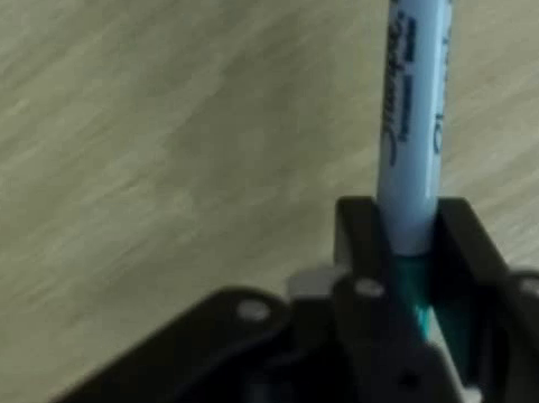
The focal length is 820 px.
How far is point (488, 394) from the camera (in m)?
0.133
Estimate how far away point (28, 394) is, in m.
0.193
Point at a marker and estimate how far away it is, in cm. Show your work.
Position in the image: (420, 5)
Edges: (386, 49), (447, 53)
Size in the image = sqrt((447 - 386)^2 + (53 - 49)^2) = 61 px
Physical size ≈ 1.1 cm
Distance = focal length * physical size / size in the image = 820 * 1.1 / 61 = 14.8 cm
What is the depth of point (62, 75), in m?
0.168
